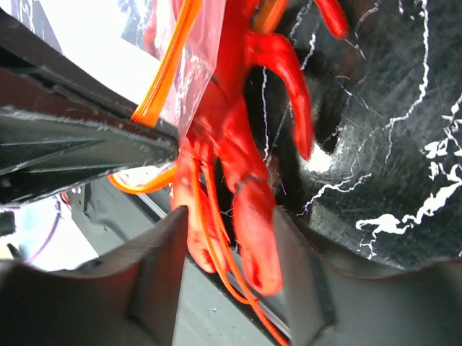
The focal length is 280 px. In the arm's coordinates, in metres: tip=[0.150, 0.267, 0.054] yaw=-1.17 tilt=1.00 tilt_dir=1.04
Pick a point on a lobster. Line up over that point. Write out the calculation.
Lobster: pixel (219, 133)
Going straight down, the gripper lands at: (246, 208)
Offset right in the image: about -0.012 m
Offset up in the image: about 0.041 m
Image right, in the arm's axes = (cos(yaw), sin(yaw)) = (cos(-1.17), sin(-1.17)) = (0.390, -0.921)
Image up, in the arm's axes = (-sin(yaw), cos(yaw)) = (0.921, 0.390)
Move = offset right * image right + offset up * image up = -0.012 * (0.390, -0.921) + 0.041 * (0.921, 0.390) = (0.033, 0.027) m
Goal = tip + move = (0.150, 0.267) + (0.033, 0.027) = (0.183, 0.294) m
Distance to move = sqrt(0.033^2 + 0.027^2) = 0.043 m
Lined up before moving (within 0.02 m)? 0.043 >= 0.02, so no
